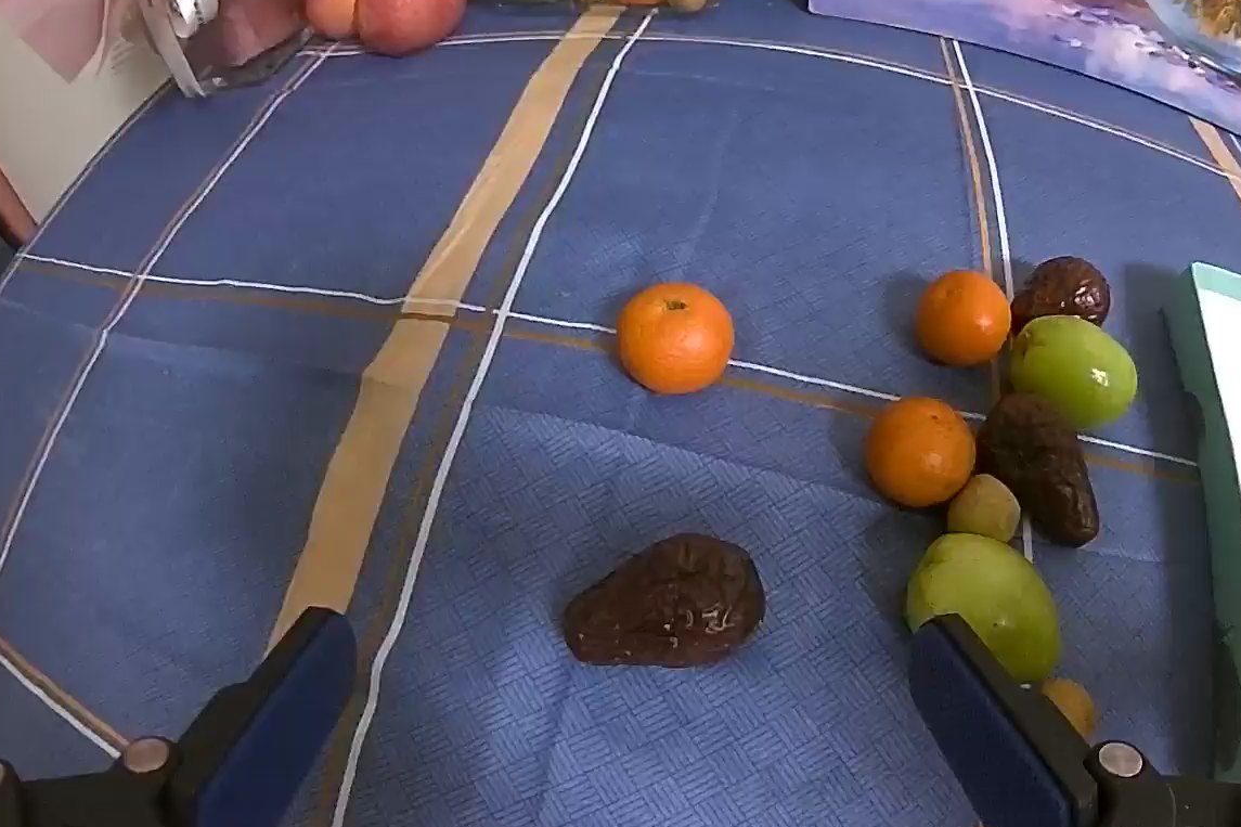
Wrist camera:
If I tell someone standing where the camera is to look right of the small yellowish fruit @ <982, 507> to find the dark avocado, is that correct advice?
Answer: No.
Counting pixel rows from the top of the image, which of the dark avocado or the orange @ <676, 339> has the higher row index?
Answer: The dark avocado.
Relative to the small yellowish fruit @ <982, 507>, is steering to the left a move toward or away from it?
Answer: Away from.
